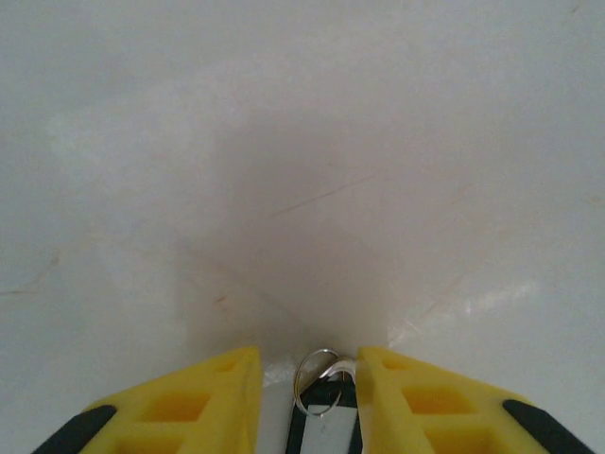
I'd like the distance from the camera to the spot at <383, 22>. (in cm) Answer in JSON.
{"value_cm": 9}
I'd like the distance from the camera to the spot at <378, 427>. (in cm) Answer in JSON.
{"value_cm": 7}
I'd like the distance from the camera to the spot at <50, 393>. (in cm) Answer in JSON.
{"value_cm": 10}
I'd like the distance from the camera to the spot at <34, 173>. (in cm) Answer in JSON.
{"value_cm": 9}
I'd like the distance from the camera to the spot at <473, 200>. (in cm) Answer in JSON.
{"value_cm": 10}
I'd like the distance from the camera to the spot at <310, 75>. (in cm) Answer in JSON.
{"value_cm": 9}
